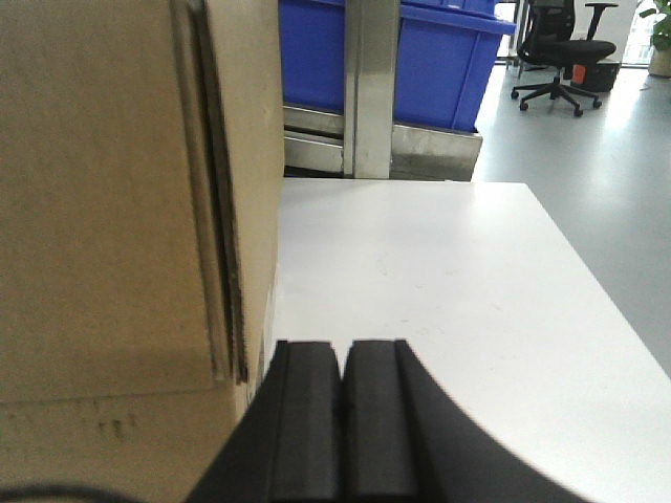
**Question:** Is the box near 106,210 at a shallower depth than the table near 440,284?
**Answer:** Yes

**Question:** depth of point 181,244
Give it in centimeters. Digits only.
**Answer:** 15.7

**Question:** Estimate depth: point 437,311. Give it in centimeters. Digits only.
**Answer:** 44.2

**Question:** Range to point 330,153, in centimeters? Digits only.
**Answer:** 69.3

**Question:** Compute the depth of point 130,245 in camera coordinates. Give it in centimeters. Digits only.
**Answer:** 15.5

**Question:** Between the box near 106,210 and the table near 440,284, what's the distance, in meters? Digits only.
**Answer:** 0.371

